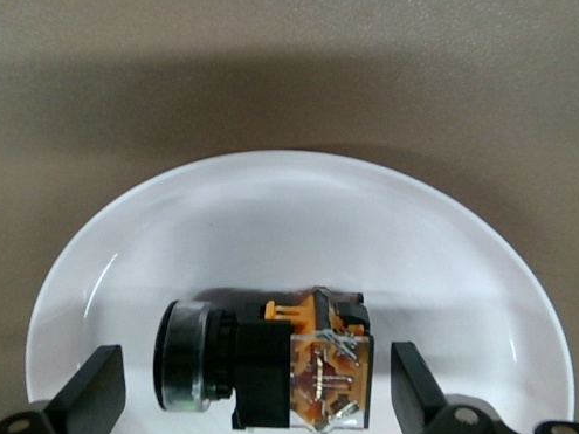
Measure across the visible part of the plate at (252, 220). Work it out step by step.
True size ≈ 16.4 cm
Opposite edges: (34, 308), (552, 308)
Size in the image = 552 - 34 = 518 px
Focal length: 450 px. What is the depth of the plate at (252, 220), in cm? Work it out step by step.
Distance from the camera = focal length · true size / size in the image = 450 · 16.4 / 518 = 14.2 cm
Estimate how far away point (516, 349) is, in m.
0.154
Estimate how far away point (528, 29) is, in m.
0.132
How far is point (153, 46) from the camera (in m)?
0.142
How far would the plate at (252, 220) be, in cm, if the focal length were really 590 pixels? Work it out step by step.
Distance from the camera = focal length · true size / size in the image = 590 · 16.4 / 518 = 18.7 cm
